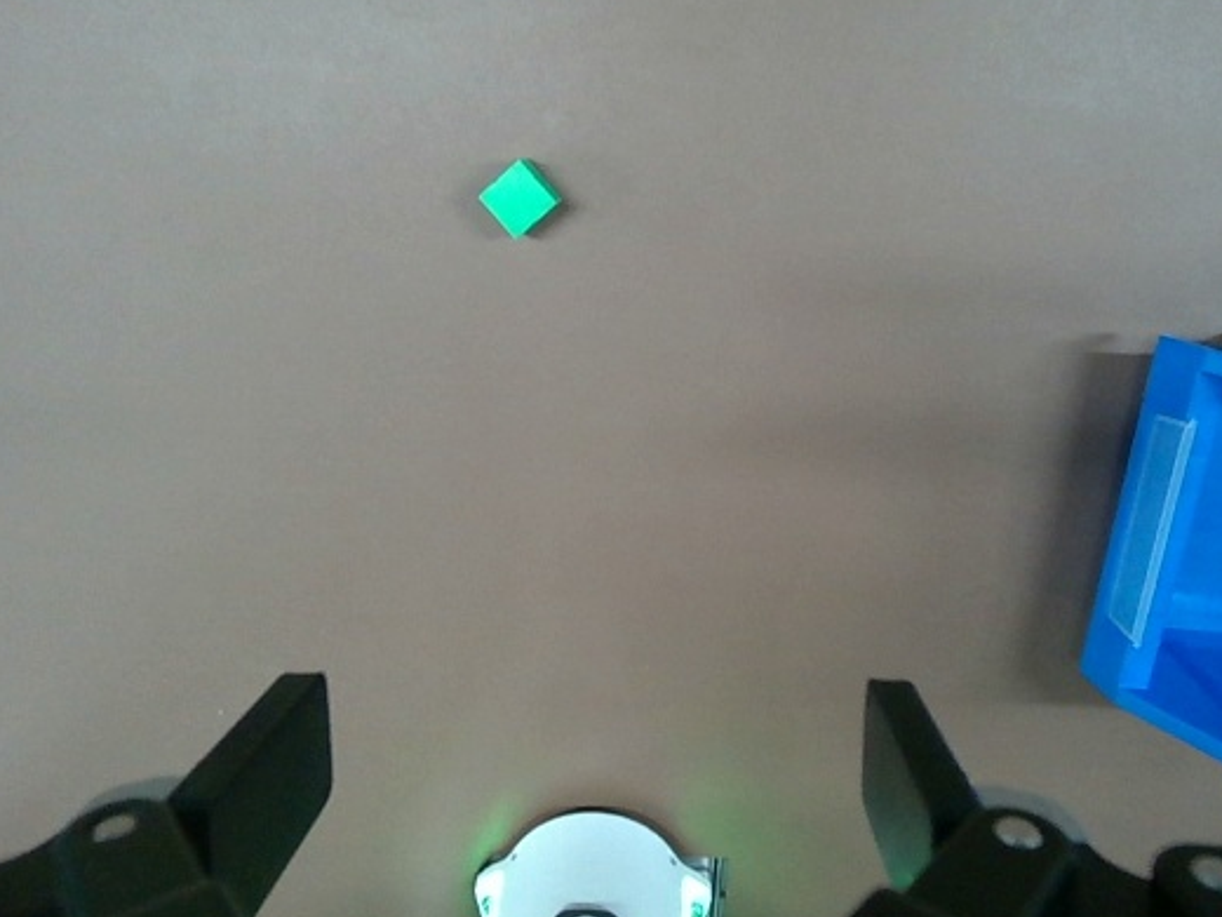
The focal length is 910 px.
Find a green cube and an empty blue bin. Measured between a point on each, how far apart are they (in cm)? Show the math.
Green cube: pixel (520, 198), depth ≈ 55.4 cm
Empty blue bin: pixel (1213, 598), depth ≈ 65.0 cm
Offset across the image ≈ 55.2 cm
Depth offset = 65.0 - 55.4 = 9.6 cm
Distance = √(offset across the image² + depth offset²) = √(55.2² + 9.6²) = 56.0 cm
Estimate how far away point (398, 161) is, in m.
0.573
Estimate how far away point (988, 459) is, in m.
0.621
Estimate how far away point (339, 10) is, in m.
0.551
